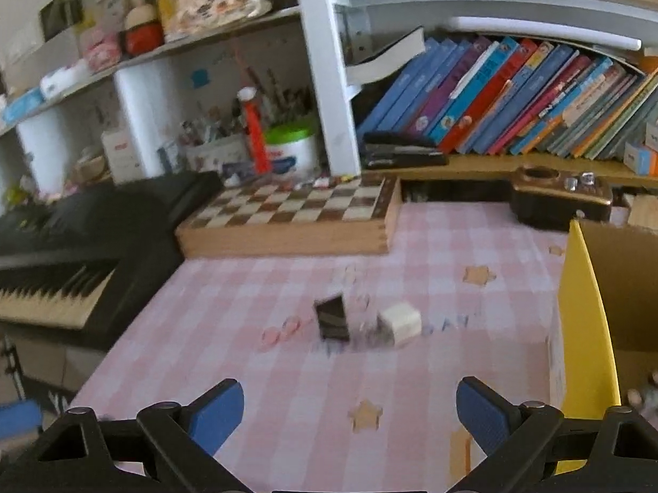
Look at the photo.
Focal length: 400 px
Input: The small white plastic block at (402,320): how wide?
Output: 33 millimetres.
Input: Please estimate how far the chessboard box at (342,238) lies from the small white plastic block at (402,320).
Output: 161 millimetres.
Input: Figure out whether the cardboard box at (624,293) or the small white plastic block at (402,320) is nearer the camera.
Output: The cardboard box.
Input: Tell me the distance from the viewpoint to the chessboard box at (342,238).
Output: 455 millimetres.
